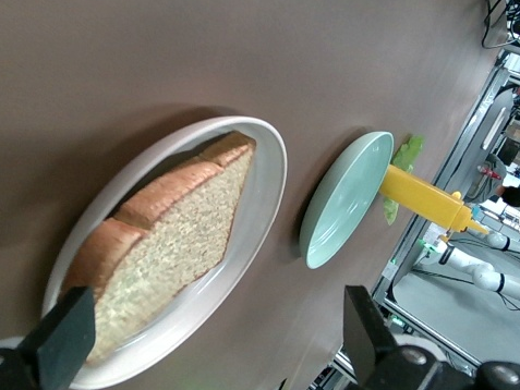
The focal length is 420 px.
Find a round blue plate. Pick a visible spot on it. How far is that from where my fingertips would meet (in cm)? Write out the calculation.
Where the fingertips would meet: at (221, 294), depth ≈ 16.4 cm
Round blue plate: at (325, 239), depth ≈ 58.7 cm
Ahead = object depth − fingertip depth = 58.7 − 16.4 = 42.3 cm
Right of the fingertips ≈ 11.8 cm
Down from the fingertips ≈ 8.3 cm
Straight-line distance = √(ahead² + right² + down²) = √(42.3² + 11.8² + 8.3²) = 44.7 cm
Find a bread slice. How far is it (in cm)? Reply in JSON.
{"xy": [168, 235], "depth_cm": 22.7}
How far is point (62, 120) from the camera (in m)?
0.186
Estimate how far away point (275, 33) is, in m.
0.281
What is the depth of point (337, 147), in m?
0.482
